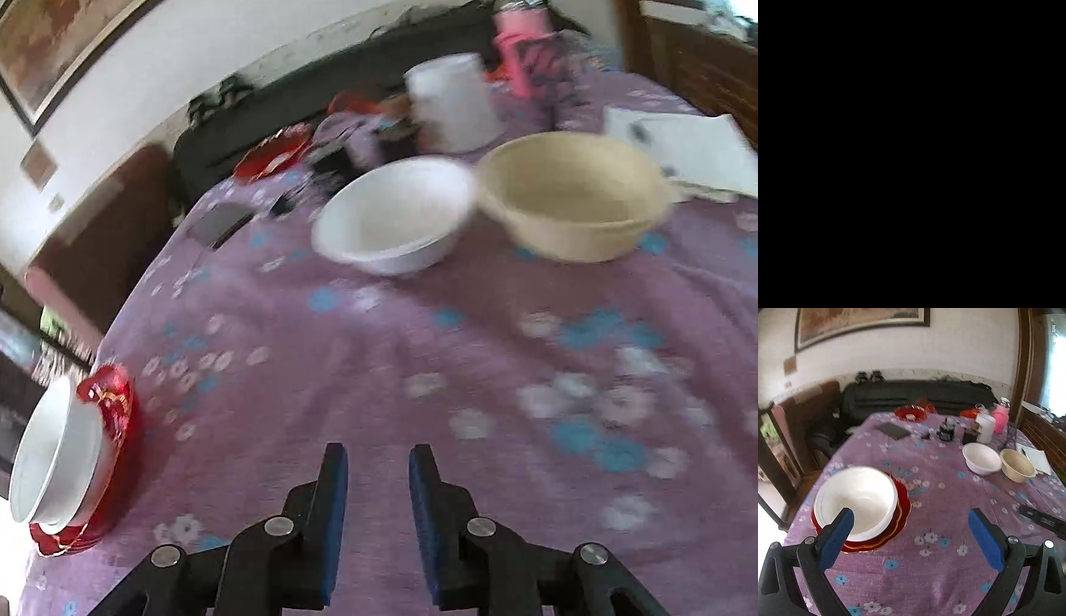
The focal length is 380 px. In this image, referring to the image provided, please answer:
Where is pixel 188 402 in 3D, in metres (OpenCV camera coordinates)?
(-0.164, 0.076, 0.285)

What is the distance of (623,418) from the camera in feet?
0.503

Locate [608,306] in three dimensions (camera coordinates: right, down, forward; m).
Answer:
(0.141, -0.006, 0.200)

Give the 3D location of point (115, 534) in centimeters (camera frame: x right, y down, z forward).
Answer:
(-22.1, 17.8, 21.0)

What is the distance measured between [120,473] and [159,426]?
0.228ft

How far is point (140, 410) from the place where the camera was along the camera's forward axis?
1.004ft

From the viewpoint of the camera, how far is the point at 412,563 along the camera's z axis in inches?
5.71

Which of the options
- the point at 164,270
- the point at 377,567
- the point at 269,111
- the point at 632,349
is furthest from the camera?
the point at 269,111

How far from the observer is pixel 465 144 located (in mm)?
391

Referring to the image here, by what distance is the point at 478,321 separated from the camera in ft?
0.753

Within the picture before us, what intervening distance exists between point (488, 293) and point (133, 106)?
6.829ft

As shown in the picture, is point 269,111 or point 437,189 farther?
point 269,111

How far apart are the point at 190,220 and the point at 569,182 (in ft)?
2.059

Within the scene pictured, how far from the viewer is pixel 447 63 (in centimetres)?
34.7

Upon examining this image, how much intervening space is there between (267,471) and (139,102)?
205.2cm

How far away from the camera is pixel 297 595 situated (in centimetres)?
5.8

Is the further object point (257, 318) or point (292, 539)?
point (257, 318)

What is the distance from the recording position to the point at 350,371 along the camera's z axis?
0.791 ft

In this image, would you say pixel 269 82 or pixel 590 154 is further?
pixel 269 82

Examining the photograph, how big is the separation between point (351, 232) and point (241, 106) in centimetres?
146.1

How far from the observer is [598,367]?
0.177 meters

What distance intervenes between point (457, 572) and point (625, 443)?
0.133 metres

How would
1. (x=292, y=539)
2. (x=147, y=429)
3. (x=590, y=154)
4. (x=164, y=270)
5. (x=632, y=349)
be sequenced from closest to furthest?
(x=292, y=539)
(x=632, y=349)
(x=590, y=154)
(x=147, y=429)
(x=164, y=270)
